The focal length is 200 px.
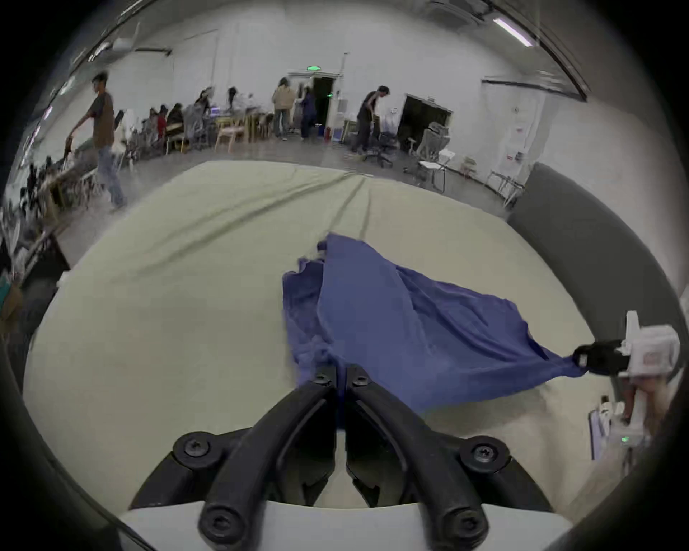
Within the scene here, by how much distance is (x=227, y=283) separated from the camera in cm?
31.4

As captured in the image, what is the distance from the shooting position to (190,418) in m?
0.161

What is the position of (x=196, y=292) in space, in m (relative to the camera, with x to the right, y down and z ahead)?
(-0.250, 0.027, 0.286)

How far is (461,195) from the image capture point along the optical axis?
11.868 ft

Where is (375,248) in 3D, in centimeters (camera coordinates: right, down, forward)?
(7.2, -6.6, 47.4)

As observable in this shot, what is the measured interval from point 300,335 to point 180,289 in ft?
0.756

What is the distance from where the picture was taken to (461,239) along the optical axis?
65.2 cm

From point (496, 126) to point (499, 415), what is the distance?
8.459 meters

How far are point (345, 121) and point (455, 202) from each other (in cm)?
559.0

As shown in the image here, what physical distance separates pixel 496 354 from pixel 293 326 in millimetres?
360

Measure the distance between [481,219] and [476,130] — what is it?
6.989m

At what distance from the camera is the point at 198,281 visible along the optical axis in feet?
0.987

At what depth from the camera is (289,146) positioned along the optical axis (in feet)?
10.963

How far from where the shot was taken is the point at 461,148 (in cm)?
529.3

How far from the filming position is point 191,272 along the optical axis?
309 millimetres

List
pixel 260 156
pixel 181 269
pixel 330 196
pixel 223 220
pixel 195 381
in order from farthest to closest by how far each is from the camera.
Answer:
1. pixel 260 156
2. pixel 330 196
3. pixel 223 220
4. pixel 181 269
5. pixel 195 381

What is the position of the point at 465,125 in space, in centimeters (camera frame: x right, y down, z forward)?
(395.2, -497.9, 469.7)

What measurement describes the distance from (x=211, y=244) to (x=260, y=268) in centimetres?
13.9

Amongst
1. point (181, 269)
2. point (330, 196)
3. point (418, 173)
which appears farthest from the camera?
point (418, 173)

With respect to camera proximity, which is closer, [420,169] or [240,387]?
[240,387]

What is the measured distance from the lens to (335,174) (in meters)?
0.820

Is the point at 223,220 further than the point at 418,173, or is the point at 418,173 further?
the point at 418,173
